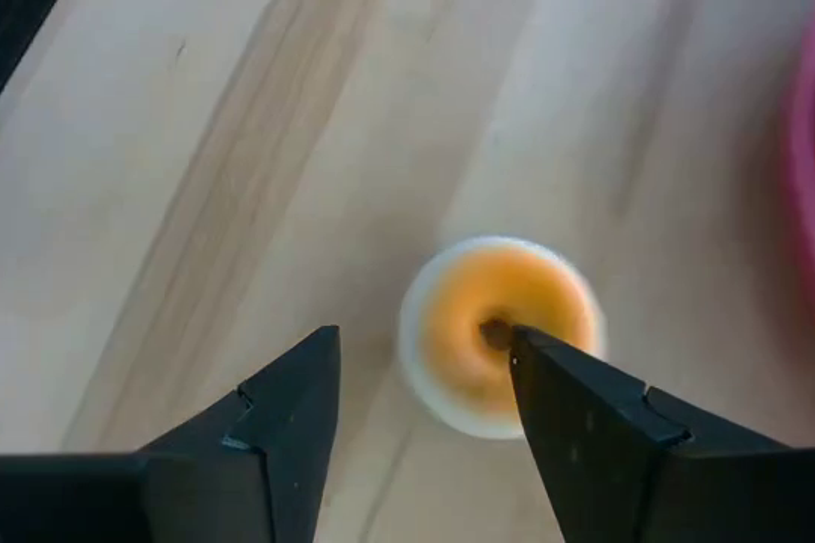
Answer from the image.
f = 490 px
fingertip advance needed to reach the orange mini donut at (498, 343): 0.3 inches
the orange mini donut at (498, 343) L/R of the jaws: right
